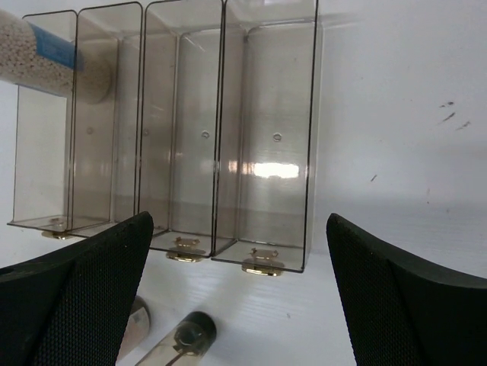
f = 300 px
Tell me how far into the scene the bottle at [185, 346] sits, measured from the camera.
about 28 centimetres

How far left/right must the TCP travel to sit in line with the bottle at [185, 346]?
6 centimetres left

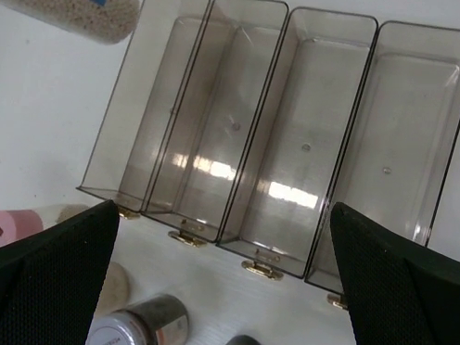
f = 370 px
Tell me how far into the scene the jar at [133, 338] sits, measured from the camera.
about 29 centimetres

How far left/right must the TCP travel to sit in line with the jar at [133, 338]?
8 centimetres left

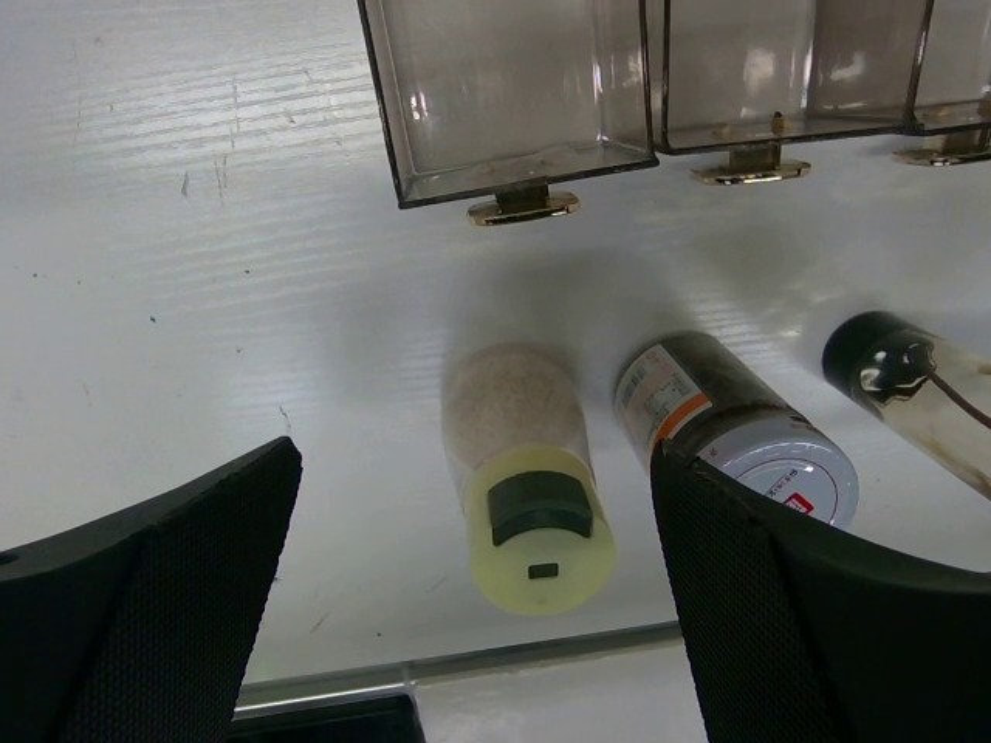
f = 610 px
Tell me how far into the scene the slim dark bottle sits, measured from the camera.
about 24 centimetres

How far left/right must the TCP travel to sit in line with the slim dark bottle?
17 centimetres right

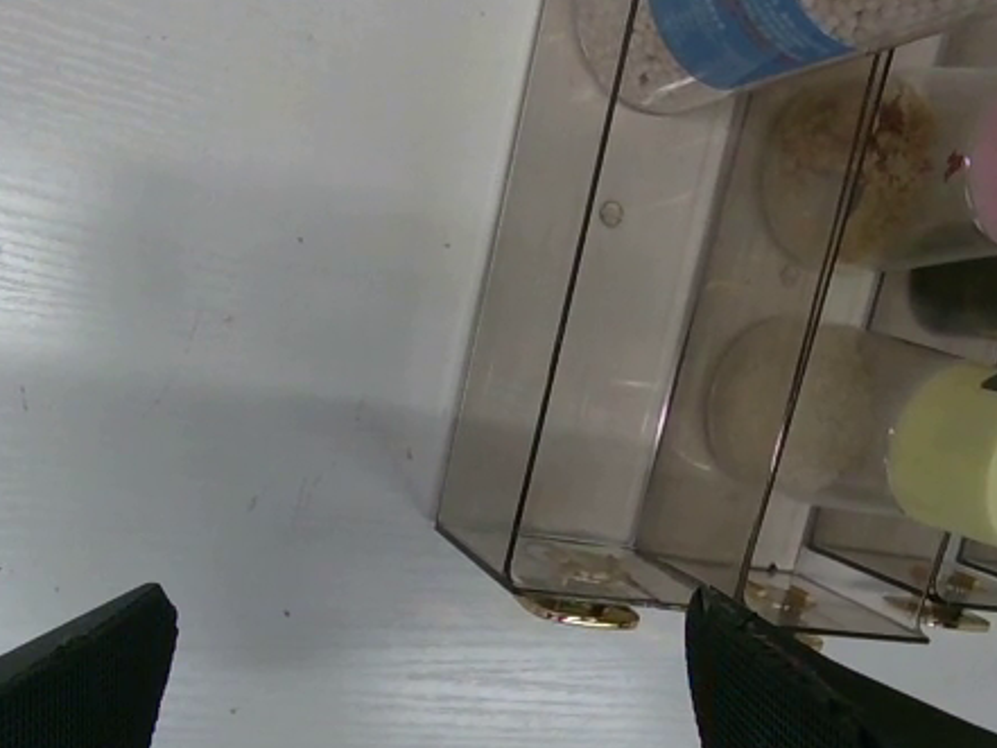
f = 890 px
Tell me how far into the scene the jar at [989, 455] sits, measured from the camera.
about 22 centimetres

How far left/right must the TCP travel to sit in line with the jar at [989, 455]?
14 centimetres right

